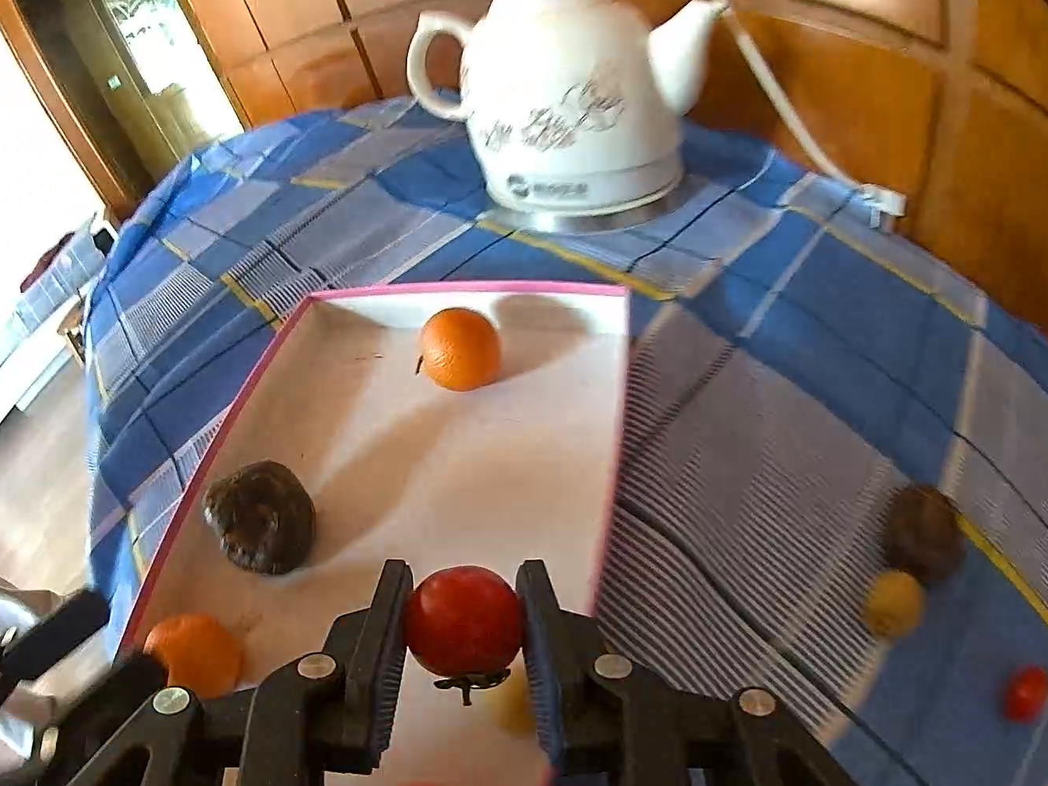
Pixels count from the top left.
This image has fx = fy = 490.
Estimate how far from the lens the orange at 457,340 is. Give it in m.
About 0.210 metres.
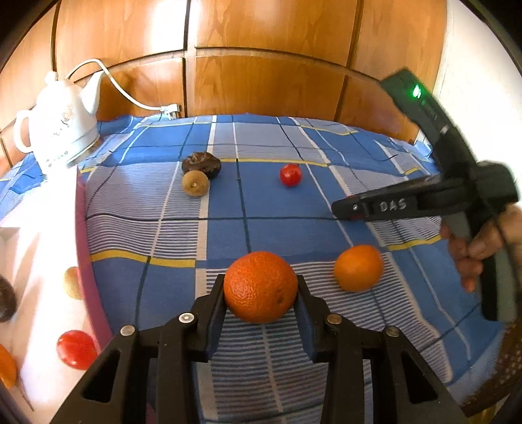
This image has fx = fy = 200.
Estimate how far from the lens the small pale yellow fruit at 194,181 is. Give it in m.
About 0.181 metres.
